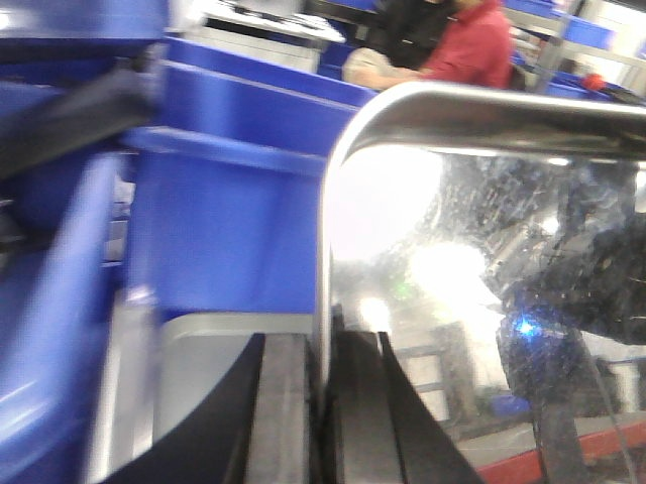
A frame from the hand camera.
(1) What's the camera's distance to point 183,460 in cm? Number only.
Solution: 7.3
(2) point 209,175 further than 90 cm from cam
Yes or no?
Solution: no
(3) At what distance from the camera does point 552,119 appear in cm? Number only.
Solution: 19.1
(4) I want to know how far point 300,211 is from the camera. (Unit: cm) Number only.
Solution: 42.6
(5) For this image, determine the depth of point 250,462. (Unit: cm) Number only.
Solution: 8.0
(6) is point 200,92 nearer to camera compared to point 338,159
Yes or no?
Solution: no
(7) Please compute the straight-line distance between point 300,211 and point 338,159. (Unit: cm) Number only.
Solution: 28.0
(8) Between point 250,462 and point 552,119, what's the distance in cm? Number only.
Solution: 16.9
